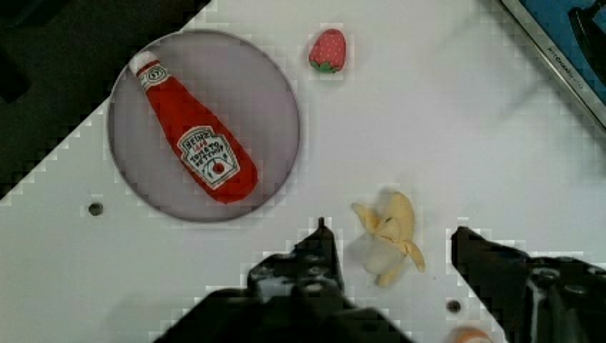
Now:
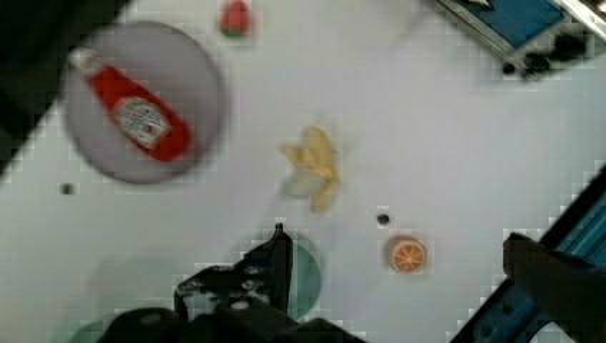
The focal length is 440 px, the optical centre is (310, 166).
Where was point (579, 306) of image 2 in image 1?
on the gripper
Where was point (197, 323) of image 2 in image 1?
on the gripper
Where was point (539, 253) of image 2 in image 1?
on the gripper
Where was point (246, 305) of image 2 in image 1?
on the gripper
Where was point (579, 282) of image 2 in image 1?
on the gripper
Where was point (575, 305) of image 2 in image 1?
on the gripper
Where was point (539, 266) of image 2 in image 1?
on the gripper
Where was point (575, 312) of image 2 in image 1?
on the gripper
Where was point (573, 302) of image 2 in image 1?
on the gripper
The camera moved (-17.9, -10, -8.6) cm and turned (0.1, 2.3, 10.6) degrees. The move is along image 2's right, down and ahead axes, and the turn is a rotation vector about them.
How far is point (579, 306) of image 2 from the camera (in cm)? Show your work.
Match in image 1: it moves with the camera, so can't triangulate
Estimated depth ≈ 12.4 cm
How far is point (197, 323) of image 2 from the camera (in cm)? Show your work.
Match in image 1: it moves with the camera, so can't triangulate
Estimated depth ≈ 10.3 cm
